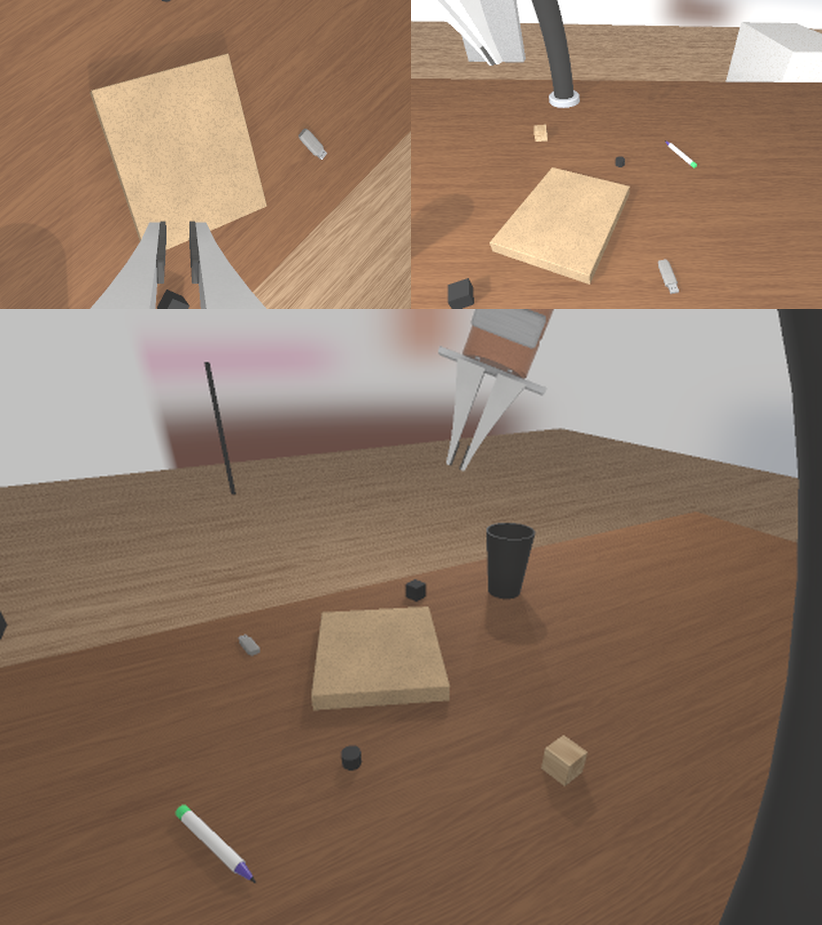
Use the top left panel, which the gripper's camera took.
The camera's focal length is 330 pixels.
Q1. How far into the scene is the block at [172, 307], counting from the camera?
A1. about 0.384 m

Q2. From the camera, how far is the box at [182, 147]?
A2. about 0.378 m

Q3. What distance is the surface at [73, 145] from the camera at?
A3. about 0.351 m

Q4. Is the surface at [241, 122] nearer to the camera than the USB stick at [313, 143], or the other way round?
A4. the surface at [241, 122]

